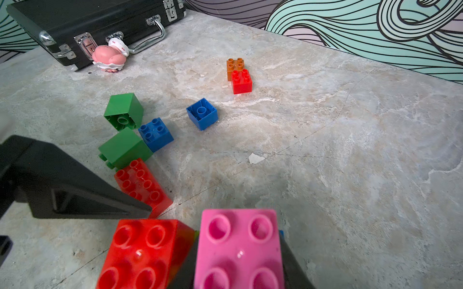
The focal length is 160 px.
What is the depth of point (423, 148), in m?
0.224
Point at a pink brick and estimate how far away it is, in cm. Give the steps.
Pixel: (237, 237)
Opposite edges: (197, 249), (280, 249)
Size in the image = 280 − 197 = 83 px
True size ≈ 3.3 cm
Depth = focal length × true size ÷ size in the image = 160 × 3.3 ÷ 83 = 6.4 cm
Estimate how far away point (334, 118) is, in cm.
25.0
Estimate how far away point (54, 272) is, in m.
0.146
